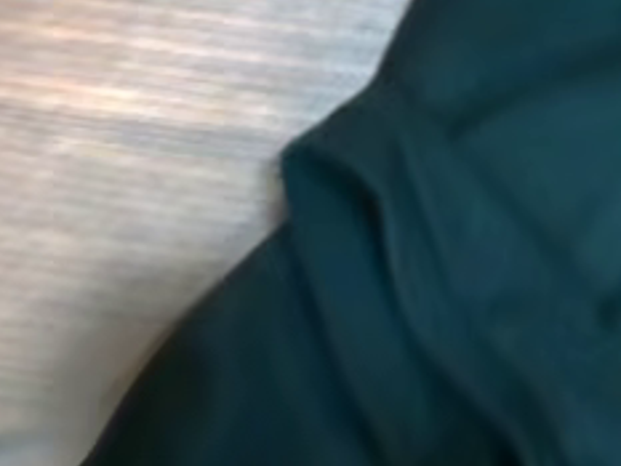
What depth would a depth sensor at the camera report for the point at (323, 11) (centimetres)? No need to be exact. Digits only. 25
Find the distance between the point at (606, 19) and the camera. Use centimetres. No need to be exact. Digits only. 24
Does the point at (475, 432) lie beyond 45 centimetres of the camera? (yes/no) No
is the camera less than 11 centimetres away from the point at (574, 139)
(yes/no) No
